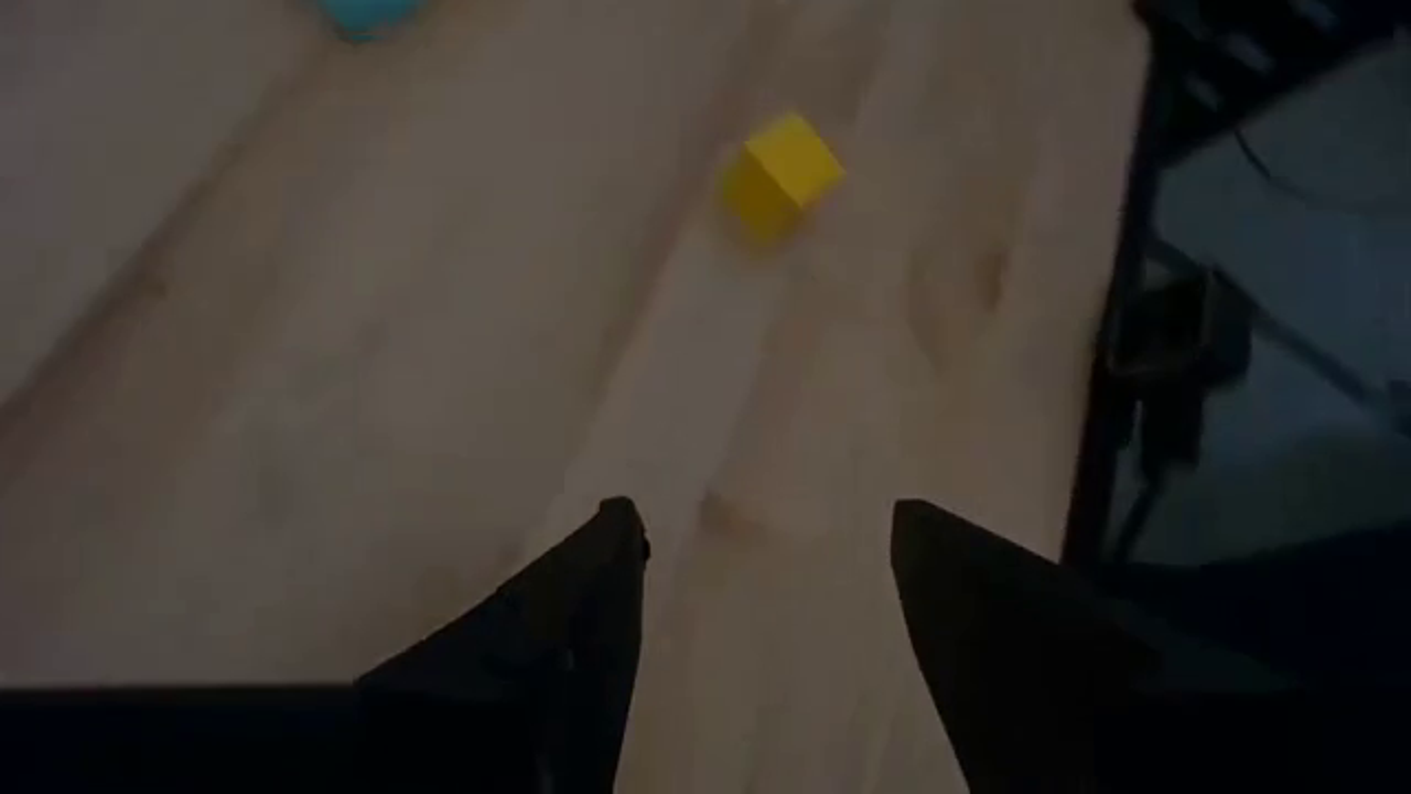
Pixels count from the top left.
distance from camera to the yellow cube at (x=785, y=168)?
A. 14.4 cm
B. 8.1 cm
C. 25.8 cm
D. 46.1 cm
C. 25.8 cm
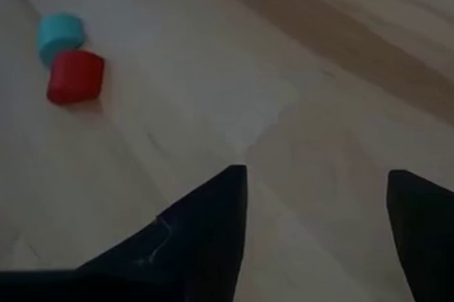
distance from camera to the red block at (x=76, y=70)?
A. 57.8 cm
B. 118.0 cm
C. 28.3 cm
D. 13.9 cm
C. 28.3 cm
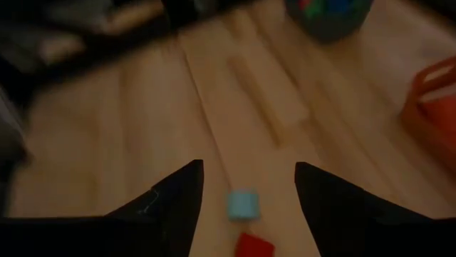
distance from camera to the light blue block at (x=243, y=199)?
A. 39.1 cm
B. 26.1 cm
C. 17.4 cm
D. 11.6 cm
B. 26.1 cm
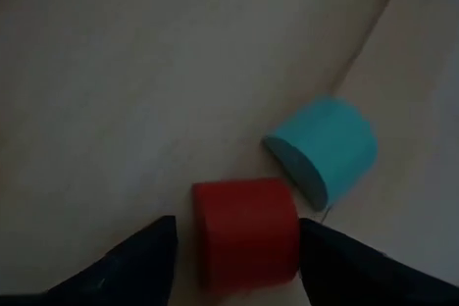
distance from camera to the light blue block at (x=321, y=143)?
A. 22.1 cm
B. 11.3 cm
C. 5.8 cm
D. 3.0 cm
B. 11.3 cm
